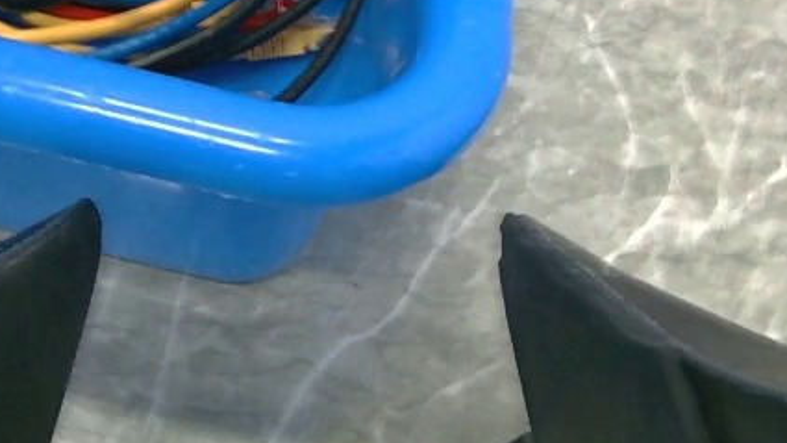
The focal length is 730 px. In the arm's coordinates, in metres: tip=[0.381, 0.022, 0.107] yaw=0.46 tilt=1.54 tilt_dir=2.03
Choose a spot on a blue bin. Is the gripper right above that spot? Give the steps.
Blue bin: at (213, 180)
Going straight down, the gripper lands at: (296, 226)
Error right in the picture ≈ -0.017 m
Error up in the picture ≈ -0.009 m (measured in the arm's xy plane; from this camera angle, the point appears above the landing spot)
Picture right, in the arm's axes = (cos(yaw), sin(yaw)) = (cos(0.46), sin(0.46)) = (0.896, 0.444)
Picture up, in the arm's axes = (-sin(yaw), cos(yaw)) = (-0.444, 0.896)
Move = error right · picture right + error up · picture up = -0.017 · (0.896, 0.444) + (-0.009) · (-0.444, 0.896) = (-0.011, -0.016) m
Goal = tip + move = (0.381, 0.022) + (-0.011, -0.016) = (0.370, 0.006) m
Distance to move = √((-0.011)² + (-0.016)²) = 0.019 m
Lined up (within 0.02 m)? 0.019 < 0.02, so yes
